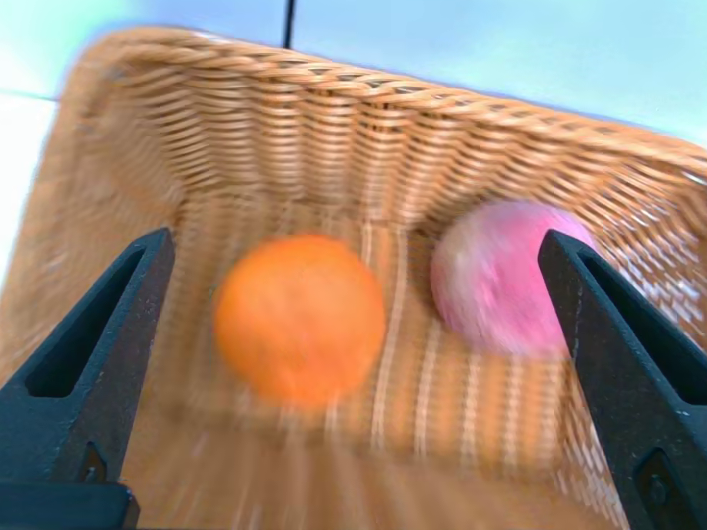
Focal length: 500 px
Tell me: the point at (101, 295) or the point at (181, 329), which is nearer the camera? Looks like the point at (101, 295).
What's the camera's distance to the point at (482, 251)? I'd estimate 22.4 cm.
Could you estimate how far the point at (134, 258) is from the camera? Approximately 11.0 cm.
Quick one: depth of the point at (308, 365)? Approximately 19.0 cm.
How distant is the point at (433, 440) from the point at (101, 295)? They're about 20.5 cm apart.
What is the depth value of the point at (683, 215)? 24.9 cm, roughly.
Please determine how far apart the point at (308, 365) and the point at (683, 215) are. Roughly 19.2 cm in a straight line.
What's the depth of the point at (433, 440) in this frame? The depth is 26.0 cm.
